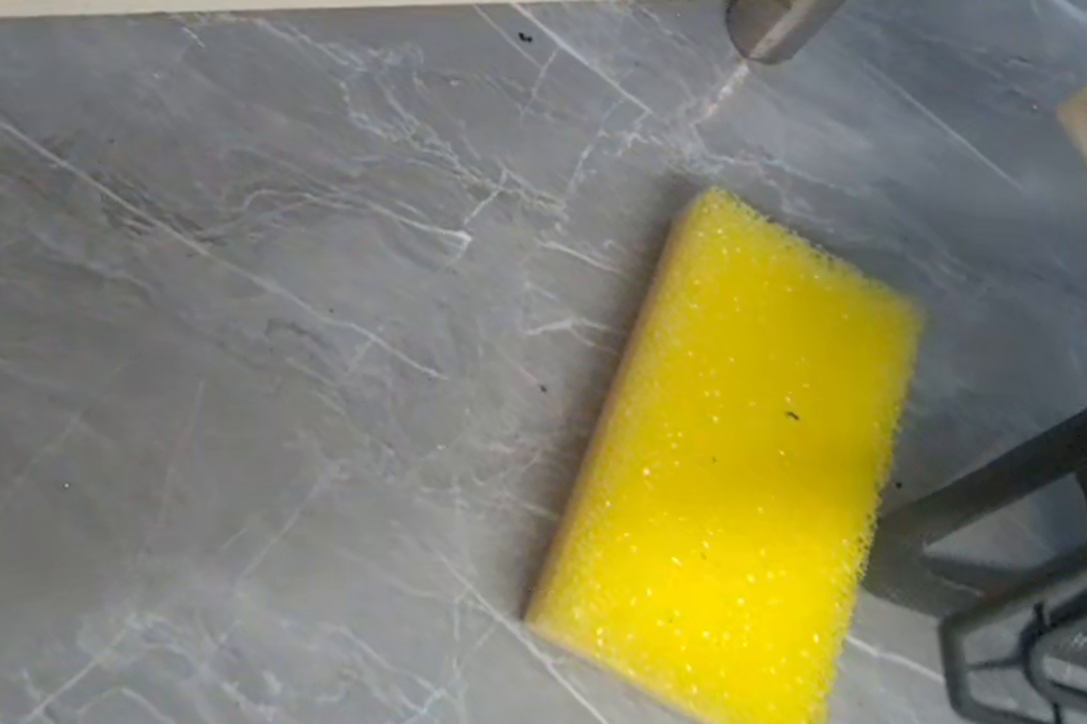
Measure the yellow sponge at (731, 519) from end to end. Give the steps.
Actual size: about 11.5 cm
Edges: (664, 698), (831, 257)
Size in pixels = sqrt((831 - 664)^2 + (698 - 257)^2) = 472 px
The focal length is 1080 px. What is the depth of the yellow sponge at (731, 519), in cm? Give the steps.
Depth = focal length * actual size / size in pixels = 1080 * 11.5 / 472 = 26.3 cm
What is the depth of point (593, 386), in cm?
28.4
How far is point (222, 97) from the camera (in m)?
0.284
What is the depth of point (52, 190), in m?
0.264
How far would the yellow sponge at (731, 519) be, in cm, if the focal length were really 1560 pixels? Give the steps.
Depth = focal length * actual size / size in pixels = 1560 * 11.5 / 472 = 38.0 cm
